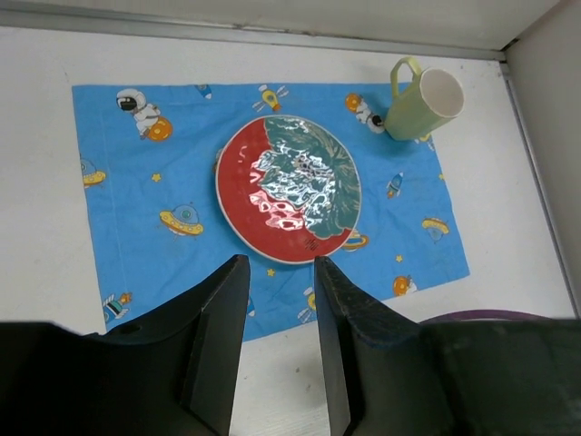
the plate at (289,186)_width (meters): 0.213
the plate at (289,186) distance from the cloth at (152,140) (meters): 0.194
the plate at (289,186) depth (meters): 0.512
